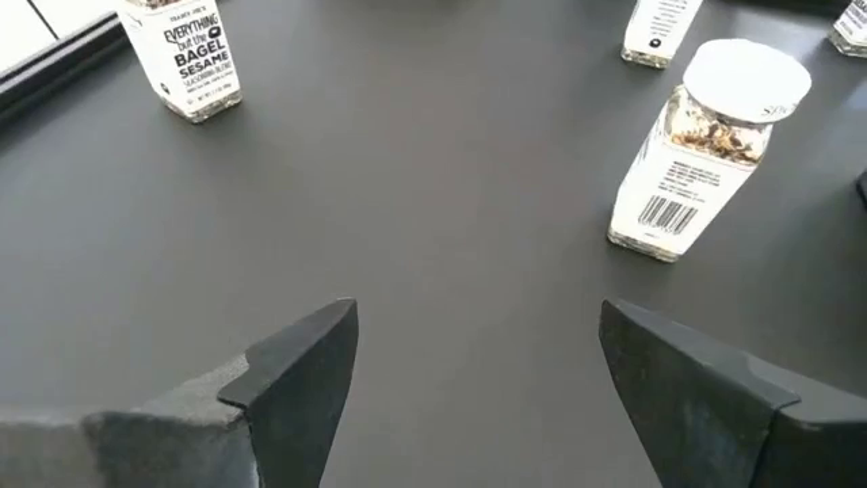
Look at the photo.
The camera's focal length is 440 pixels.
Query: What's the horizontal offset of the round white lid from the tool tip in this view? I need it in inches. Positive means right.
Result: +4.6
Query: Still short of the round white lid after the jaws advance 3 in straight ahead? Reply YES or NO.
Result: YES
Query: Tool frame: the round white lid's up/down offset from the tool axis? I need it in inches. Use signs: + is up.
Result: +2.4
